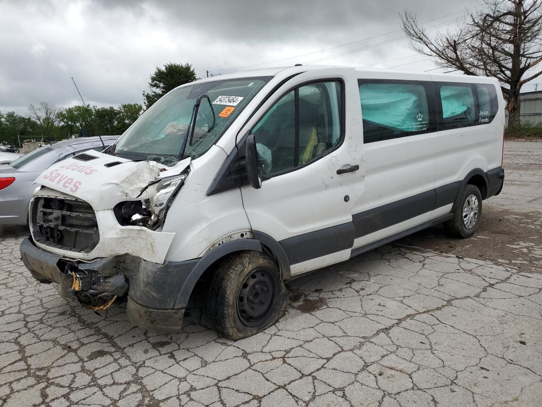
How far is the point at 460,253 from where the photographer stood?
520cm

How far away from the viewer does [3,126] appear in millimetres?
75250

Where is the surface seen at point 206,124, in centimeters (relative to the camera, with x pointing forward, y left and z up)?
(344, 53, 65)

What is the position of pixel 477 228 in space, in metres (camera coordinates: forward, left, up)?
(6.05, -2.97, -0.36)

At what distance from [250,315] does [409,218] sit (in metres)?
2.33

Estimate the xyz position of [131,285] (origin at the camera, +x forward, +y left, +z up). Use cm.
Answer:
(303, 101, -59)

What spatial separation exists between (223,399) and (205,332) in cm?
91

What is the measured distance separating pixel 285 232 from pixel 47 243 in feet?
6.44

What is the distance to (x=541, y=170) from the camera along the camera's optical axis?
1149 cm

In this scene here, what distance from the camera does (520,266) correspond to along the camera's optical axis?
4.73m

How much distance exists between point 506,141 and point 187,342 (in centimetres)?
2697

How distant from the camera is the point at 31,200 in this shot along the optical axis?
3.61 meters

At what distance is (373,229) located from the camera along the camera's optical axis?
14.1 ft

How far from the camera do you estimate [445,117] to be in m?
5.05

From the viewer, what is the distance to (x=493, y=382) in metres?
2.73

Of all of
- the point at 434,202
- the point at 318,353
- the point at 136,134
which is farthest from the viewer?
the point at 434,202

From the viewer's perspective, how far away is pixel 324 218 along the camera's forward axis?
12.4ft

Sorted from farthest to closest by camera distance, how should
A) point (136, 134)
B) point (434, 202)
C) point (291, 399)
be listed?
point (434, 202)
point (136, 134)
point (291, 399)

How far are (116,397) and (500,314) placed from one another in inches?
123

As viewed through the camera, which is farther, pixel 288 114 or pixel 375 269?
pixel 375 269

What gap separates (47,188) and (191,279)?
151 centimetres

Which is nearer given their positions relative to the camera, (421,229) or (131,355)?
(131,355)

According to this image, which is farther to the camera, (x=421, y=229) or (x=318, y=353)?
(x=421, y=229)
